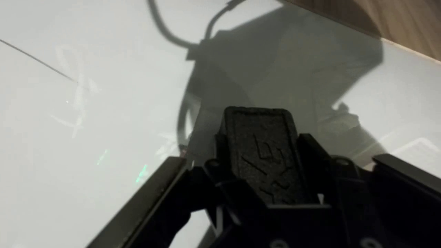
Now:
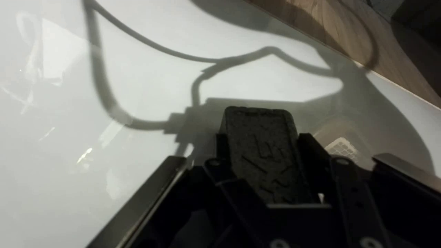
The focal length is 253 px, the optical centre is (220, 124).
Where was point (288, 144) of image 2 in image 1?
on the gripper
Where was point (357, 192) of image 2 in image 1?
on the gripper
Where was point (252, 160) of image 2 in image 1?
moved
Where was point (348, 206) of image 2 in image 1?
on the gripper
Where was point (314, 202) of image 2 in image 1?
on the gripper
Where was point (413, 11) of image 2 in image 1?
out of view
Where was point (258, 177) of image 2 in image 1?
moved
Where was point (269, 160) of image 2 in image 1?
moved
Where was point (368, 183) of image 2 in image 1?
on the gripper
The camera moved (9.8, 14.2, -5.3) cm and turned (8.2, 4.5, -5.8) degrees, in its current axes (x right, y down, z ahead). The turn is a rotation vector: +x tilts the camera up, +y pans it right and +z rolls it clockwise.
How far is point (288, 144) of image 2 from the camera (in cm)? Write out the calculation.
Match in image 1: it moves with the camera, so can't triangulate
Depth ≈ 16.1 cm
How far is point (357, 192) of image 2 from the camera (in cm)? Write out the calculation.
Match in image 1: it moves with the camera, so can't triangulate
Depth ≈ 9.5 cm
